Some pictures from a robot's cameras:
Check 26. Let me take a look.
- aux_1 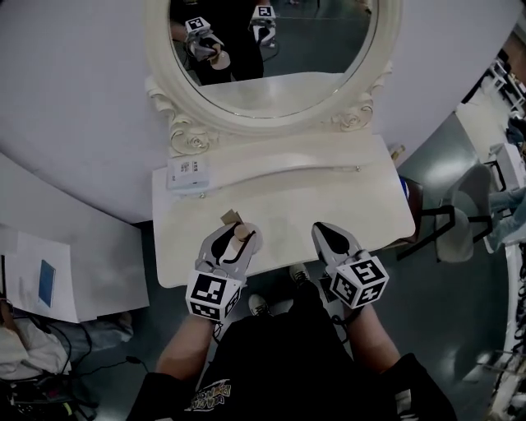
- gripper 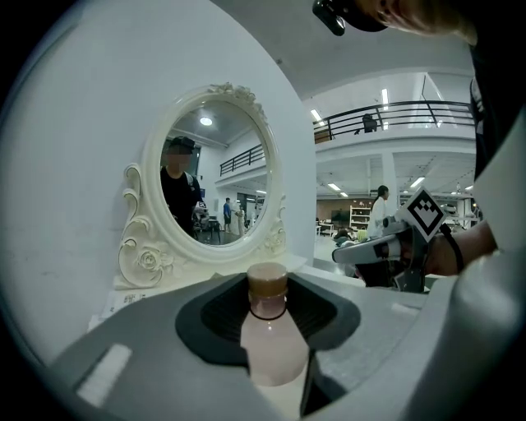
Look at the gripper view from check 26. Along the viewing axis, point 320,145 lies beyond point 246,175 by 213.0 cm.
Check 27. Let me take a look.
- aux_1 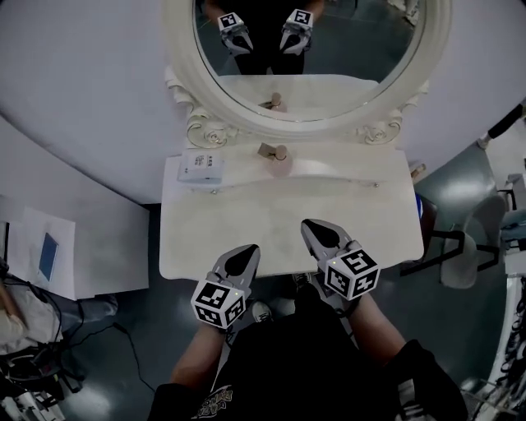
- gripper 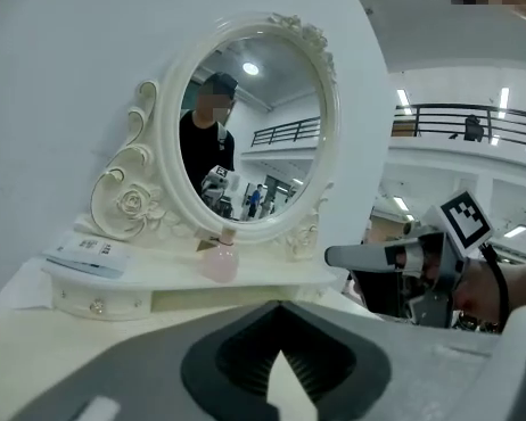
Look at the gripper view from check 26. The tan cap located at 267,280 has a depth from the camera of 8.4 cm.
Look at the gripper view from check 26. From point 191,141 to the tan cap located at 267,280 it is 44.0 cm.
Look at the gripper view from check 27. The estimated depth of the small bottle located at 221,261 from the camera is 32.3 cm.
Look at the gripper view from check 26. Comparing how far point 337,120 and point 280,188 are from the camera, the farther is point 337,120.
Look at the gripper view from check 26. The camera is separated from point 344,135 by 275.1 cm.
